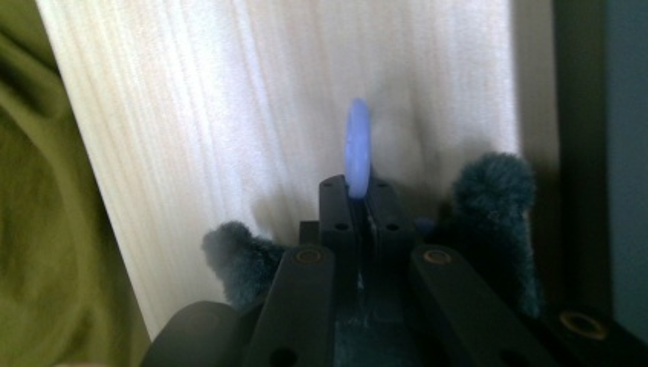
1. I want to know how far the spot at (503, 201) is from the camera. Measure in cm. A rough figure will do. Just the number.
7
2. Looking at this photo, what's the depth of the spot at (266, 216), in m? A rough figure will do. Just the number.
0.12
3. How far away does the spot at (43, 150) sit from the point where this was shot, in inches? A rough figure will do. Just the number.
8
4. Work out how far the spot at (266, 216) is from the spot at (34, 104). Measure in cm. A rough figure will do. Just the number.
18
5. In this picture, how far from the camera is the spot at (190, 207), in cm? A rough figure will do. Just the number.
13
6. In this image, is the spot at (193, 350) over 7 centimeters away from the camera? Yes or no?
No
